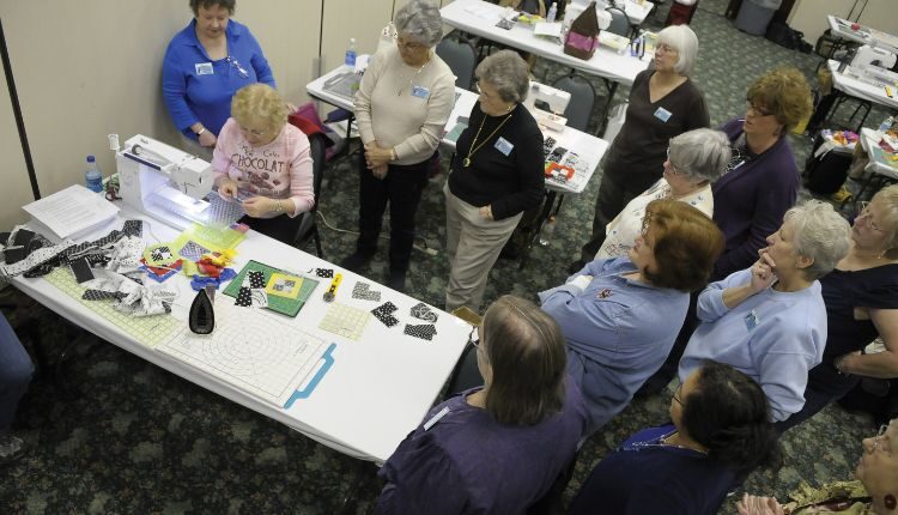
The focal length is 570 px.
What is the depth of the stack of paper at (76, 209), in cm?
228.1
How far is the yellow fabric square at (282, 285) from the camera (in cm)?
220.3
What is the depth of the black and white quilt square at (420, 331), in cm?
215.4
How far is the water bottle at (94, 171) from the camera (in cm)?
242.6
